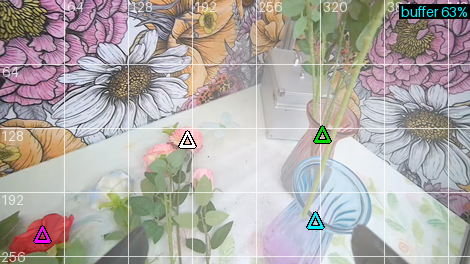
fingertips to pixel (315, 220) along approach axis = 10 cm.
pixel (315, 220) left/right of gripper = Right.
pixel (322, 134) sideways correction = Right 13 cm.
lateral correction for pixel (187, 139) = Left.
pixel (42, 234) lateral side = Left.
